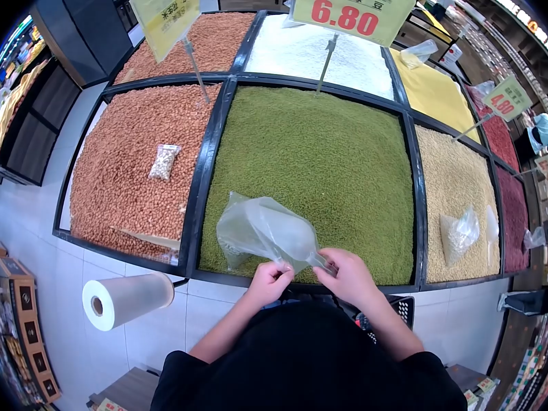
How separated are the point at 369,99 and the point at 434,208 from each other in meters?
0.536

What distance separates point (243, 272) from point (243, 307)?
206 mm

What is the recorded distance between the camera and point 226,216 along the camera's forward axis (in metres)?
0.550

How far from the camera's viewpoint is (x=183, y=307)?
49.33 inches

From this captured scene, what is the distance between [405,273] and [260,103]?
0.831 m

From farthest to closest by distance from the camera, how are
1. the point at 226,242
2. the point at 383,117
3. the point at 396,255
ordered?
the point at 383,117 > the point at 396,255 > the point at 226,242

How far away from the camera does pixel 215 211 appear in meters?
0.646

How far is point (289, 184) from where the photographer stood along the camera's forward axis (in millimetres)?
623

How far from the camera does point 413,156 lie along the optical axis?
699 mm

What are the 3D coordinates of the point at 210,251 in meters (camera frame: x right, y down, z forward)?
(-0.196, 0.139, 0.616)

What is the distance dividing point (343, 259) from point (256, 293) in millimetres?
188

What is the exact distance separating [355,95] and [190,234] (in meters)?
0.817

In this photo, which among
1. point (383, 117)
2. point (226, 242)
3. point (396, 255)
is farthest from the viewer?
point (383, 117)

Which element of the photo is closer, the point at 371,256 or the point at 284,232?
the point at 284,232

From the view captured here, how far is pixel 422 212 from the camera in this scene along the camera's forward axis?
0.640 meters

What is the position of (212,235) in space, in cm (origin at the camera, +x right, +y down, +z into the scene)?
(-19.0, 9.0, 62.2)

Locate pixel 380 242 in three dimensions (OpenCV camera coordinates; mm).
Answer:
(359, 122, 643)

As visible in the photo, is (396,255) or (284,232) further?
(396,255)

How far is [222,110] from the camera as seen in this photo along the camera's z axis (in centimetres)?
70.9

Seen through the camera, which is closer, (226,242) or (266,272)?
(266,272)

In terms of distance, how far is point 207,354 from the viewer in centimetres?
34.4

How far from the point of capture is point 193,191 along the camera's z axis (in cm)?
63.9

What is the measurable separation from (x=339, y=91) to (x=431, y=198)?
0.575 meters
